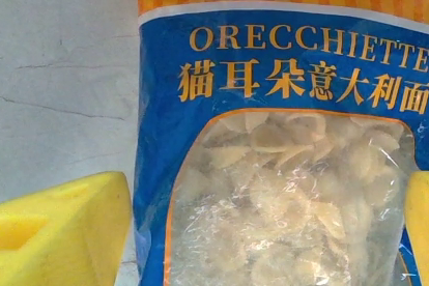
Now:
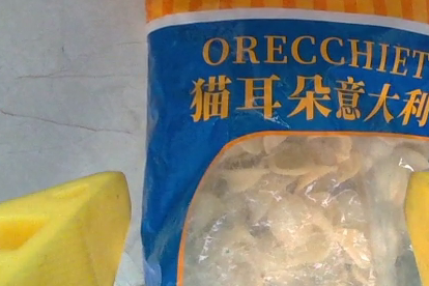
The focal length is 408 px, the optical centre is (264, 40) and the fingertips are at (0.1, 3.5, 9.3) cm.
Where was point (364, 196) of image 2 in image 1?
[338, 172]
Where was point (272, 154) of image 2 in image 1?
[252, 133]
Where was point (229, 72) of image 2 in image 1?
[213, 56]
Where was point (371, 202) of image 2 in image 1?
[344, 176]
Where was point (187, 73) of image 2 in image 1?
[175, 58]
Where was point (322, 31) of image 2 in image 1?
[297, 20]
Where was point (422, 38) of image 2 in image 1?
[389, 28]
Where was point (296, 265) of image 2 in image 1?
[274, 231]
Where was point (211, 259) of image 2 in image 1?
[196, 224]
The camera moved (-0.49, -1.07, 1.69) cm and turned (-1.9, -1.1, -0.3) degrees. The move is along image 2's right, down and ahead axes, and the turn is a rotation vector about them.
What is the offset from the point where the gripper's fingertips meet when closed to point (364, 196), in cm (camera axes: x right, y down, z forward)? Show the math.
Match in image 1: (338, 172)
Lens distortion: small
Without the rotation = (338, 172) rotated by (1.9, 1.1, 0.3) degrees = (345, 158)
Disparity in y = 158 - 196 = -38 px
Pixels from centre = 158 - 40 = 118 px
Depth = (focal length · move down - pixels from centre · move ahead) / disparity = (408 · (-1.07) - 118 · 1.69) / (-38) = (-436.56 - 199.42) / (-38) = -635.98 / (-38) = 16.7 cm
Right of the camera = (x - centre x) · depth / focal length = (364 - 264) · 16.7 / 408 = 4.1 cm
Down from the camera = (y - centre y) · depth / focal length = (196 - 40) · 16.7 / 408 = 6.4 cm
From the fingertips = (right, down, depth) - fingertips = (4.1, 6.4, 16.7) - (0.1, 3.5, 9.3) = (4.0, 2.9, 7.4) cm
Between the fingers? no
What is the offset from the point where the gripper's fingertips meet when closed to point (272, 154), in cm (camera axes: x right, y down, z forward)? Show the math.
Match in image 1: (252, 133)
Lens distortion: small
Without the rotation = (252, 133) rotated by (1.9, 1.1, 0.3) degrees = (259, 119)
Disparity in y = 119 - 154 = -35 px
Pixels from centre = 119 - 40 = 79 px
Depth = (focal length · move down - pixels from centre · move ahead) / disparity = (408 · (-1.07) - 79 · 1.69) / (-35) = (-436.56 - 133.51) / (-35) = -570.07 / (-35) = 16.3 cm
Right of the camera = (x - centre x) · depth / focal length = (272 - 264) · 16.3 / 408 = 0.3 cm
Down from the camera = (y - centre y) · depth / focal length = (154 - 40) · 16.3 / 408 = 4.6 cm
From the fingertips = (right, down, depth) - fingertips = (0.3, 4.6, 16.3) - (0.1, 3.5, 9.3) = (0.2, 1.1, 7.0) cm
Between the fingers? no
